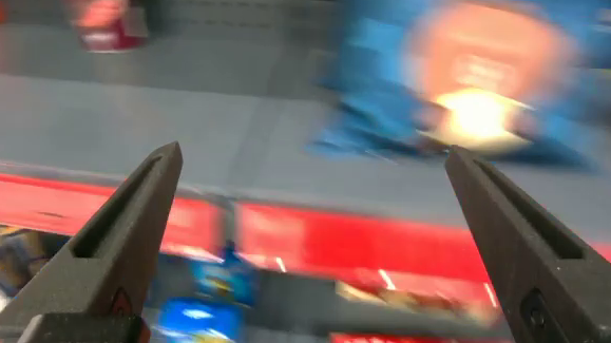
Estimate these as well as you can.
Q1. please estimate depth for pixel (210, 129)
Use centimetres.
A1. 30.1

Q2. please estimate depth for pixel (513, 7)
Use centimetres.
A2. 22.2

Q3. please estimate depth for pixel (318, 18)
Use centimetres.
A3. 43.7

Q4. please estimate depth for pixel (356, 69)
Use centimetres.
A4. 25.1

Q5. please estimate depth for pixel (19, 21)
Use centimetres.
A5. 49.0

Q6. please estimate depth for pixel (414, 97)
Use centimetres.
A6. 23.7

